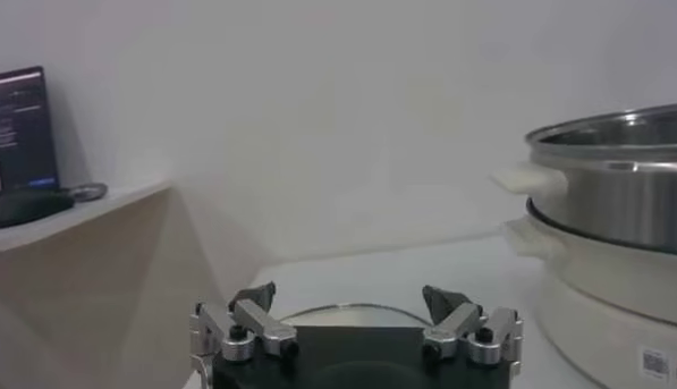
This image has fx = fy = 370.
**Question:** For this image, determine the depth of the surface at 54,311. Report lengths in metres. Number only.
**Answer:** 0.874

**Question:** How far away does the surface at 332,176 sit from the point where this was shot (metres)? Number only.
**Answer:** 0.740

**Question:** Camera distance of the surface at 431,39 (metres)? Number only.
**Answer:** 0.664

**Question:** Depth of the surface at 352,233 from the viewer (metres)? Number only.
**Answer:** 0.761

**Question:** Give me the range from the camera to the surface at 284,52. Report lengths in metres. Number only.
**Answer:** 0.697

